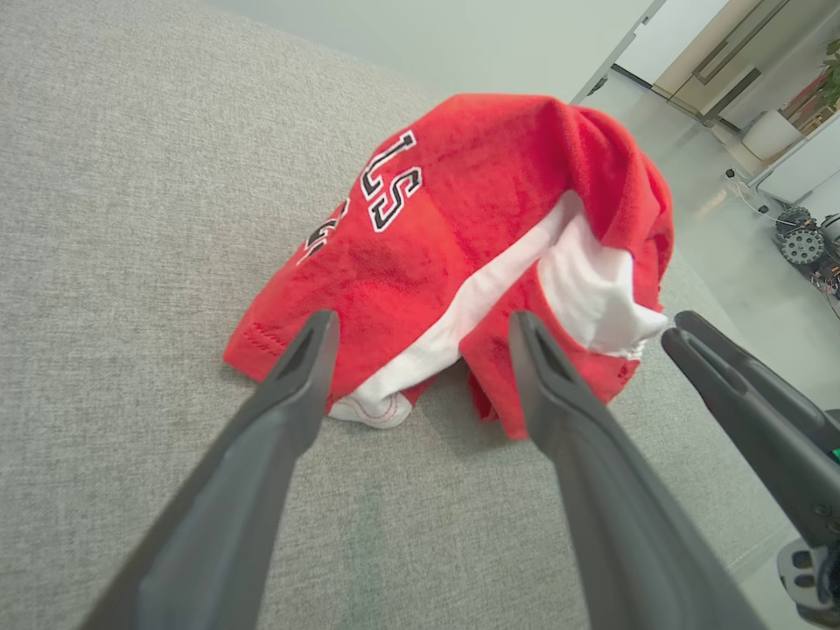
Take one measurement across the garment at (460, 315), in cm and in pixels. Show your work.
True size ≈ 13.8 cm
Edge pixels: (372, 425), (617, 123)
Size in the image = √((617 - 372)² + (425 - 123)²) = 389 px
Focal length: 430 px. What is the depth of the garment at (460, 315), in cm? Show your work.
Depth = focal length · true size / size in the image = 430 · 13.8 / 389 = 15.3 cm
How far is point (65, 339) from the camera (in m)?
0.13
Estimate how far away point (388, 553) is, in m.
0.16
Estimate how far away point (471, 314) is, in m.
0.15
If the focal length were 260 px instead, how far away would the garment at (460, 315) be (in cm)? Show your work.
Depth = focal length · true size / size in the image = 260 · 13.8 / 389 = 9.2 cm
